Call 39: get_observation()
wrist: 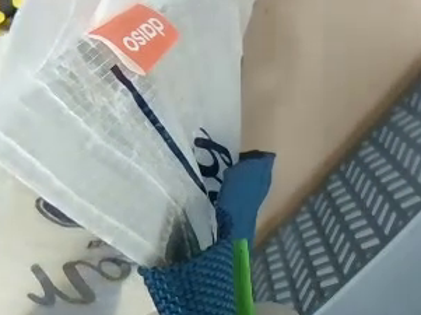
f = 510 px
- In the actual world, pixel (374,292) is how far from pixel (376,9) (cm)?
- 23.1cm
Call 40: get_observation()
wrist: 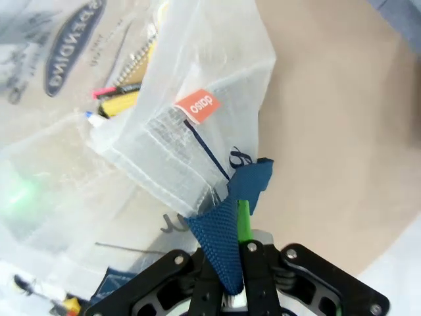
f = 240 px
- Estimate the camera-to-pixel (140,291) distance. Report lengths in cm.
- 8.1cm
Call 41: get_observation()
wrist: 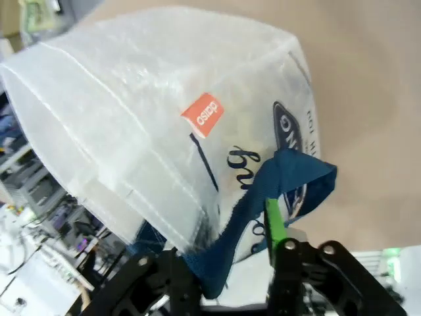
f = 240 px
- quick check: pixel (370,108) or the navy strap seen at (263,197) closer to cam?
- the navy strap seen at (263,197)
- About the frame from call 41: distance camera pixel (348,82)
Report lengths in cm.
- 26.7cm
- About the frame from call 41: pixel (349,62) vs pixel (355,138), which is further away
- pixel (355,138)
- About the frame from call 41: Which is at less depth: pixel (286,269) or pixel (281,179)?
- pixel (286,269)
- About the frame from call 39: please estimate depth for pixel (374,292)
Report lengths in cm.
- 41.4cm
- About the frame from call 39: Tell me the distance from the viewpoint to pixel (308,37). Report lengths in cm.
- 35.4cm
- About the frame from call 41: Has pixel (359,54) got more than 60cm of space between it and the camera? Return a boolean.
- false
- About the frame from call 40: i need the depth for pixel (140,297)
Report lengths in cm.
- 7.8cm
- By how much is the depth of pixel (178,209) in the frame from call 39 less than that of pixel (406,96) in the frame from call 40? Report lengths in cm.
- 17.7cm
